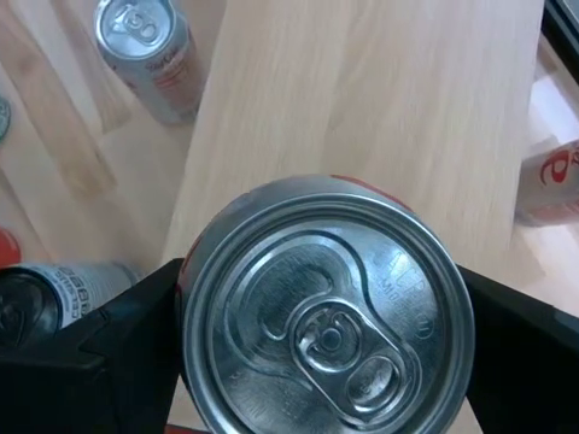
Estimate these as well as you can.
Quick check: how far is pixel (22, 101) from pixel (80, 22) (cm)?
approx. 9.7 cm
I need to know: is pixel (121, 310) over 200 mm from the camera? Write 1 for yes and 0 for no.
0
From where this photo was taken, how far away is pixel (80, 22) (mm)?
approx. 382 mm
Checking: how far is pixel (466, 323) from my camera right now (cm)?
approx. 8.1 cm
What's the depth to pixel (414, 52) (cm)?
approx. 24.1 cm
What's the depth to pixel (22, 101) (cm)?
approx. 37.1 cm
